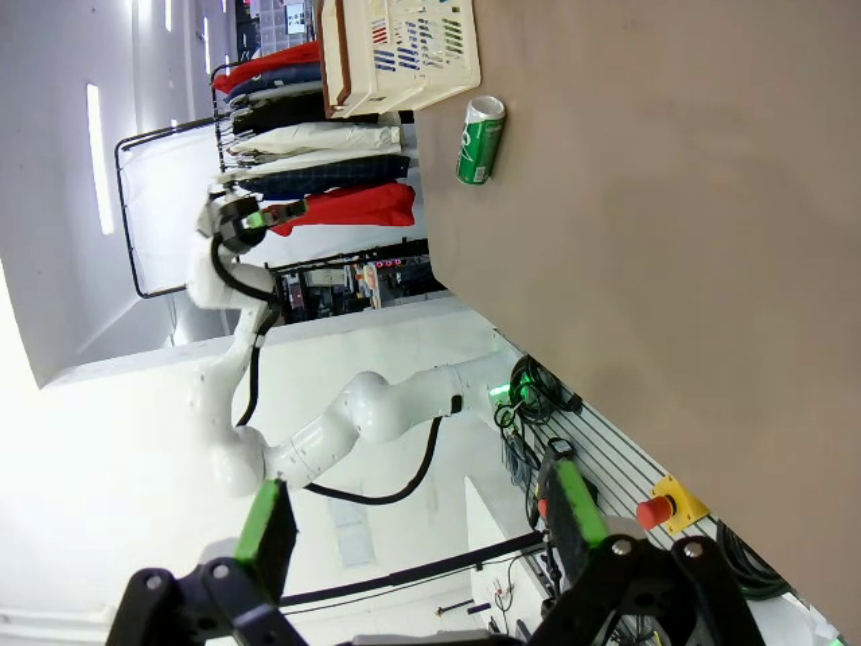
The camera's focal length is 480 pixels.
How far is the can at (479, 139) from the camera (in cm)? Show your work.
True span ≈ 5.3 cm
Opposite edges: (461, 136), (498, 144)
Span in the image = √((498 − 461)² + (144 − 136)²) = 38 px
Depth = focal length × true span ÷ span in the image = 480 × 5.3 ÷ 38 = 66.9 cm
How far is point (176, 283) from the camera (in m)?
2.60
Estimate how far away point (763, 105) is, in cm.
24.1
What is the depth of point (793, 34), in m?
0.20
